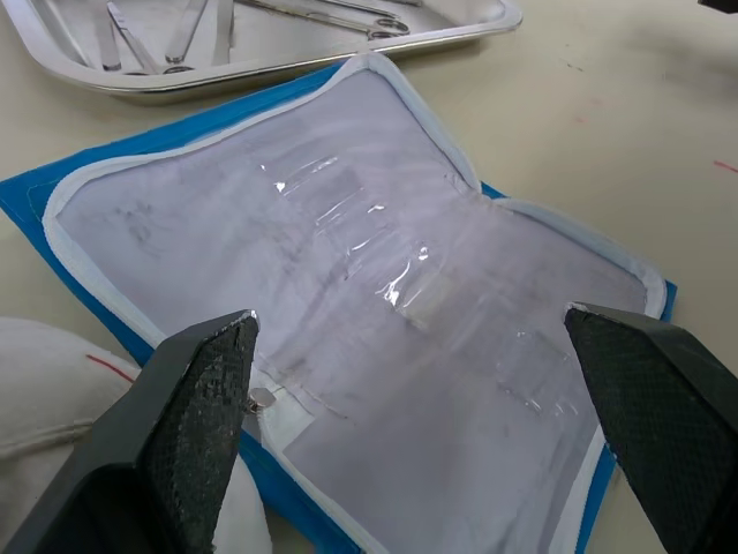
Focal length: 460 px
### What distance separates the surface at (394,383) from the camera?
13.9 centimeters

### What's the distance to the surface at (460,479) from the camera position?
12.4 centimeters

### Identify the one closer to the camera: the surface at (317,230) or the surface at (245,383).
the surface at (245,383)

